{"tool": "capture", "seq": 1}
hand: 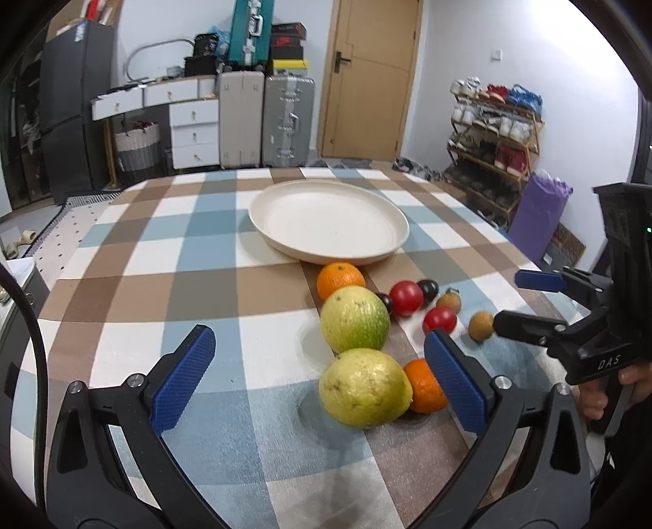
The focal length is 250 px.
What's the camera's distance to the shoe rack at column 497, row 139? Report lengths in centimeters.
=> 120.6
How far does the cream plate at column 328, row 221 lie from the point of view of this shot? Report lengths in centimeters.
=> 32.8
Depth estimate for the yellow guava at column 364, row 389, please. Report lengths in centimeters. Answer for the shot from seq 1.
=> 11.1
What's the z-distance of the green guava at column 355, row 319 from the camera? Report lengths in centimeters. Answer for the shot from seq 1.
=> 15.1
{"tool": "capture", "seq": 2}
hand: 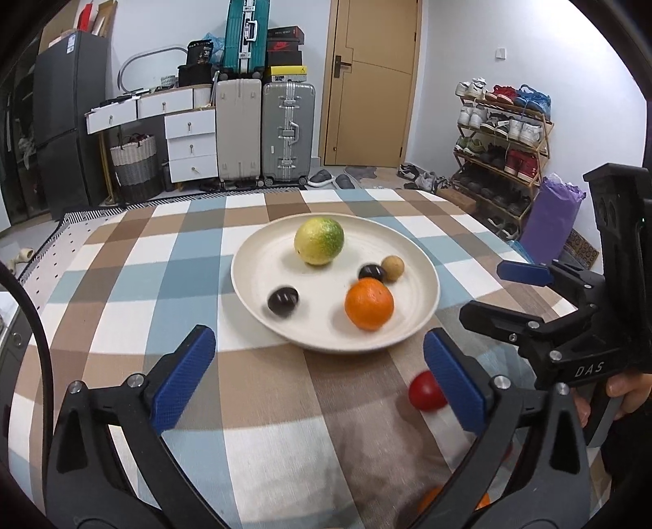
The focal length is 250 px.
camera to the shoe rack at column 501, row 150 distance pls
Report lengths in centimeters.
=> 119.5
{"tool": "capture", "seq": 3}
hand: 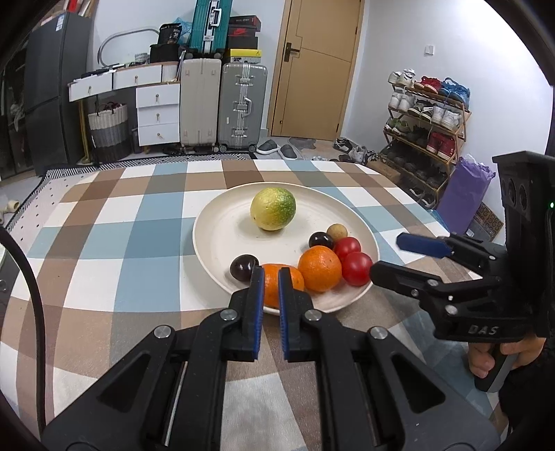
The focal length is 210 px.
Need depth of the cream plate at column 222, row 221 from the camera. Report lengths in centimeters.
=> 24.2
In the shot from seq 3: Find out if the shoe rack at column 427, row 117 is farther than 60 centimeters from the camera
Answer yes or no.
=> Yes
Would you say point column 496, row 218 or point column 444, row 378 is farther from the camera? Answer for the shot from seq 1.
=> point column 496, row 218
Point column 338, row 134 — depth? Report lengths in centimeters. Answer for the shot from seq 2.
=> 209.8
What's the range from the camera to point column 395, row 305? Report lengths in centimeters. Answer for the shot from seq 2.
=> 22.4
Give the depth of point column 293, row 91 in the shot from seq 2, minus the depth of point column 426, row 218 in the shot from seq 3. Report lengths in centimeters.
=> 99.9
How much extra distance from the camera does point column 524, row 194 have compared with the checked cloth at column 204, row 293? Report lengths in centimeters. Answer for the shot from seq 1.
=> 82.9
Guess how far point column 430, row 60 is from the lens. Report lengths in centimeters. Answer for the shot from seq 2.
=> 168.5
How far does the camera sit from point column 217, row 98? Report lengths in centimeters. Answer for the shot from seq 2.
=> 124.9
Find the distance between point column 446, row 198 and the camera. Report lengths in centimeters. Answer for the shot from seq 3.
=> 105.4
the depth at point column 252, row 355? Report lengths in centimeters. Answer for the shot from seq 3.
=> 6.2
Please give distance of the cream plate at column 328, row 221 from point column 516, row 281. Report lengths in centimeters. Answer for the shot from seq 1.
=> 24.0
